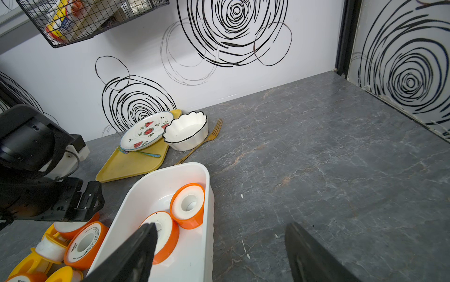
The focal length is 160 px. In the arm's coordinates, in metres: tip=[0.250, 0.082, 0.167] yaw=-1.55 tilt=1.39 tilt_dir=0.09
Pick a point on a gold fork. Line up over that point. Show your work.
Gold fork: pixel (202, 144)
Where the gripper would land: below the image
Error right in the image ≈ -0.112 m
Error up in the image ≈ 0.300 m
Image right, in the arm's axes = (cos(yaw), sin(yaw)) = (cos(-1.55), sin(-1.55)) = (0.021, -1.000)
Image up, in the arm's axes = (-sin(yaw), cos(yaw)) = (1.000, 0.021)
Move = error right × image right + error up × image up = -0.112 × (0.021, -1.000) + 0.300 × (1.000, 0.021) = (0.298, 0.118) m
Target = tip + move = (0.250, 0.082) + (0.298, 0.118) = (0.548, 0.200) m
Distance to move = √(0.298² + 0.118²) = 0.321 m
Lined up before the move (within 0.02 m)? 0.321 ≥ 0.02, so no
